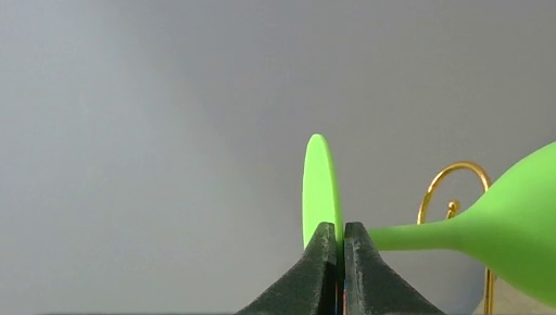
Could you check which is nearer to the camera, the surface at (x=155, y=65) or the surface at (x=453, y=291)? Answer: That's the surface at (x=155, y=65).
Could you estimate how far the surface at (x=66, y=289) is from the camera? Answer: That's 59.6 centimetres.
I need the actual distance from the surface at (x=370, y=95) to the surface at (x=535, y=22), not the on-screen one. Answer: The distance is about 23.4 centimetres.
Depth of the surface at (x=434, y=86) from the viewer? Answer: Close to 57.5 centimetres.
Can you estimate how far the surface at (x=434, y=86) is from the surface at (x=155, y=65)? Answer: They're about 32.8 centimetres apart.
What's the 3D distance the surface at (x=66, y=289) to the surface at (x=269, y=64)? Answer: approx 36.2 centimetres
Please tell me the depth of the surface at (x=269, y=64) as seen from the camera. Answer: Approximately 54.9 centimetres.
